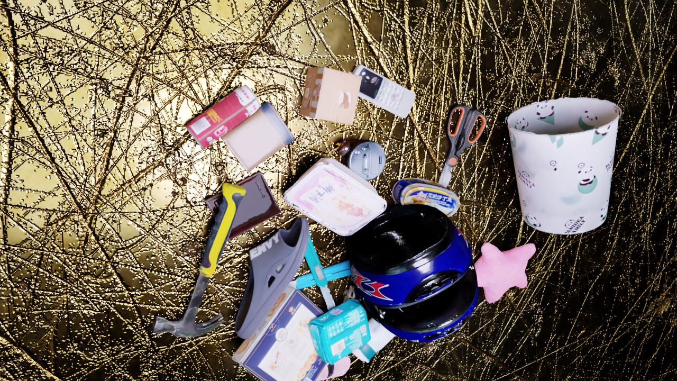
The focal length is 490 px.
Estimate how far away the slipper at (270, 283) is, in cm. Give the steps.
Opposite edges: (308, 224), (235, 329)
Real span parallel to the image plane ≈ 24.9 cm
Apparent span = √((308 - 235)² + (329 - 224)²) = 128 px
Distance from the camera = focal length × real span / apparent span = 490 × 24.9 / 128 = 95.3 cm
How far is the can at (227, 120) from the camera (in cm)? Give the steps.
Opposite edges: (194, 137), (254, 94)
Real span parallel to the image plane ≈ 13.5 cm
Apparent span = √((254 - 194)² + (137 - 94)²) = 74 px
Distance from the camera = focal length × real span / apparent span = 490 × 13.5 / 74 = 89.4 cm
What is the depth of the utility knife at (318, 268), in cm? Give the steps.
Opposite edges: (308, 243), (333, 308)
Real span parallel to the image plane ≈ 14.7 cm
Apparent span = √((333 - 308)² + (308 - 243)²) = 70 px
Distance from the camera = focal length × real span / apparent span = 490 × 14.7 / 70 = 102.9 cm
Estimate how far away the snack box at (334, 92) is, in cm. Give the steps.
Opposite edges: (304, 89), (357, 99)
Real span parallel to the image plane ≈ 10.3 cm
Apparent span = √((357 - 304)² + (99 - 89)²) = 54 px
Distance from the camera = focal length × real span / apparent span = 490 × 10.3 / 54 = 93.5 cm
